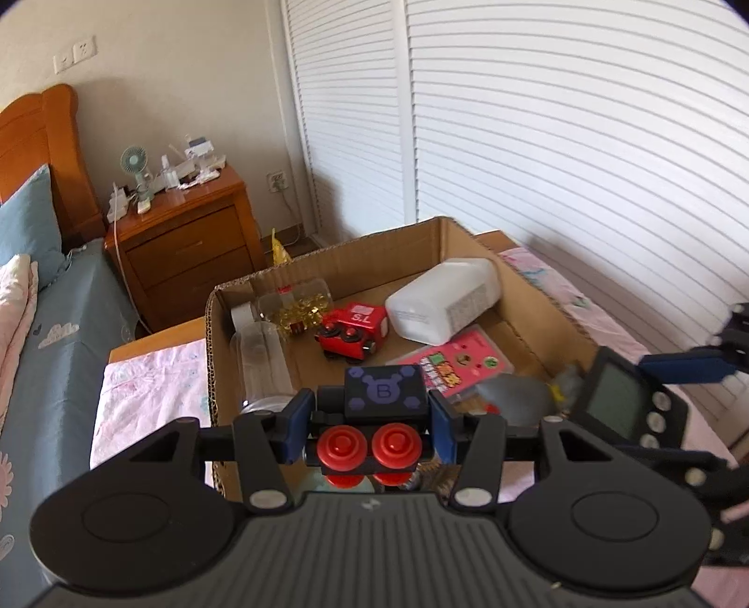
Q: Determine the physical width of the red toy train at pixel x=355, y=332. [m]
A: Roughly 0.058 m.
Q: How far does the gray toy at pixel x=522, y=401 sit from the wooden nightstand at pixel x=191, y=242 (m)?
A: Roughly 1.031 m.
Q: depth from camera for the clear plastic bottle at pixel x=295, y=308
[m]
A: Roughly 0.313 m.
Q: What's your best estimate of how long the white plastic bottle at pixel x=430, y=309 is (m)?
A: Roughly 0.102 m.
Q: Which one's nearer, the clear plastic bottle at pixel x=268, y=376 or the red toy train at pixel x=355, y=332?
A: The clear plastic bottle.
